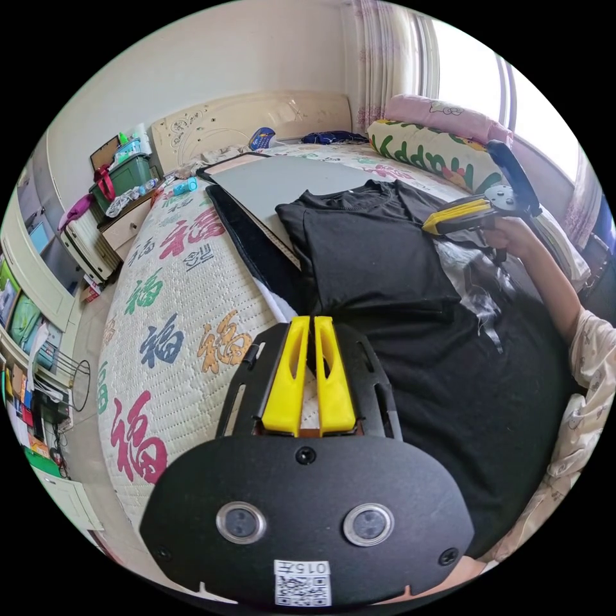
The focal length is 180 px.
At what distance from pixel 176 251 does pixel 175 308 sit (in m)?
0.226

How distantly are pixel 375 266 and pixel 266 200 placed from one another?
395 millimetres

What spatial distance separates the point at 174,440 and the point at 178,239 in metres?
0.526

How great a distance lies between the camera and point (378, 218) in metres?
0.345

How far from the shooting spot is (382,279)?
0.253 metres

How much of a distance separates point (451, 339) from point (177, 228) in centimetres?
77.6

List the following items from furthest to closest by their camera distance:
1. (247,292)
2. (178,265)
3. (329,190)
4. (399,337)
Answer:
(329,190)
(178,265)
(247,292)
(399,337)

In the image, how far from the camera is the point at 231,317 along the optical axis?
24.7 cm

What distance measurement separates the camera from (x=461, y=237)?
1.020 feet

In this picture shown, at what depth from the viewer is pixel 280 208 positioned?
1.169 feet

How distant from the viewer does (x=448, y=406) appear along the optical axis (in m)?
0.153

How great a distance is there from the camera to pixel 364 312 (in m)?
0.231

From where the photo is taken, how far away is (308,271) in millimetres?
269

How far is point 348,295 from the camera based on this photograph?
0.238 m

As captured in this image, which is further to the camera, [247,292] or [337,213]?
[337,213]

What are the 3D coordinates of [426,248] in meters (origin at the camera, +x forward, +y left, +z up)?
(0.289, -0.223, 0.126)

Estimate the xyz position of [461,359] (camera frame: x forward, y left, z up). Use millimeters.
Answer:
(179, -195, -59)

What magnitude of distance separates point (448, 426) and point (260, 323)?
10.58 inches

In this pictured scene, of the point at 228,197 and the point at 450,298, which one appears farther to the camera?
the point at 228,197

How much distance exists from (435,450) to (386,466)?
17.6 centimetres

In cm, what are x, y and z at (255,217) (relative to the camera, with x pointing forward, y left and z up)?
(40.5, 13.7, 24.5)

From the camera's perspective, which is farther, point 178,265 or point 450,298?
point 178,265

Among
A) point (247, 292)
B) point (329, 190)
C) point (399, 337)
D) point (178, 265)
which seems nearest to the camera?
point (399, 337)
